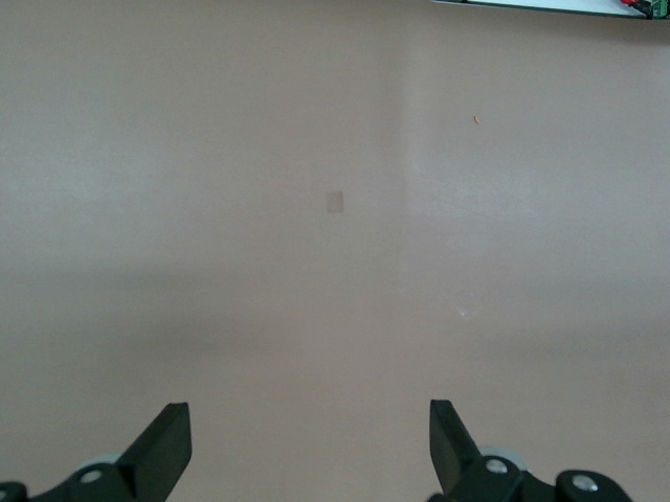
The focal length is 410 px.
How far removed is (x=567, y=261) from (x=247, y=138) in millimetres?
494

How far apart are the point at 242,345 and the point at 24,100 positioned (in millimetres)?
437

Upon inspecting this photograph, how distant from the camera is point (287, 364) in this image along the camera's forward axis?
585 millimetres

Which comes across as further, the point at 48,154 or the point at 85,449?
the point at 85,449

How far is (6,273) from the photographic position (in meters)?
0.55

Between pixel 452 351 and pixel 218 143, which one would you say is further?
pixel 452 351

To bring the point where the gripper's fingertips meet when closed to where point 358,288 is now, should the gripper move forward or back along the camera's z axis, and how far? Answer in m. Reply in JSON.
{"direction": "forward", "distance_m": 0.416}

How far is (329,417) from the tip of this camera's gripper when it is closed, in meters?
0.47

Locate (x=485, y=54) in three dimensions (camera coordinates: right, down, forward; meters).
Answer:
(0.205, -0.280, 0.561)

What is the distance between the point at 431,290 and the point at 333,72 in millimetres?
334

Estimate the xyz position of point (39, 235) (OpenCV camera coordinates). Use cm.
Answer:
(-40.8, -2.7, 54.9)

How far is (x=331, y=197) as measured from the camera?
56.7 centimetres

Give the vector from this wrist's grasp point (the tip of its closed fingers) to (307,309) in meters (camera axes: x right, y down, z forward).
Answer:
(-0.034, 0.014, 0.415)

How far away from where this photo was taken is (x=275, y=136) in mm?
555

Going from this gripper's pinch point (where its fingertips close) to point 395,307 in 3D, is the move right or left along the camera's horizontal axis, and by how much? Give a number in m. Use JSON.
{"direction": "right", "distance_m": 0.092}

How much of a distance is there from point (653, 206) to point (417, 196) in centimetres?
35.5

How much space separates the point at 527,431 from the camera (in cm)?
61.5

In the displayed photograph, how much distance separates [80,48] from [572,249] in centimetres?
73.7

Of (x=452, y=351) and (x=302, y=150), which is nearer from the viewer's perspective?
(x=302, y=150)

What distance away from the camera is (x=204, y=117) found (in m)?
0.55

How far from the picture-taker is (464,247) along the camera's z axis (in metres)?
0.58

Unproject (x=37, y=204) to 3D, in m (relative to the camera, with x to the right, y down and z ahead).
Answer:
(-0.409, -0.069, 0.545)

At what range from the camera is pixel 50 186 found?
544 mm

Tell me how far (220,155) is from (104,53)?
0.20 metres

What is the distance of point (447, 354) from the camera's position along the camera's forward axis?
59.7 cm
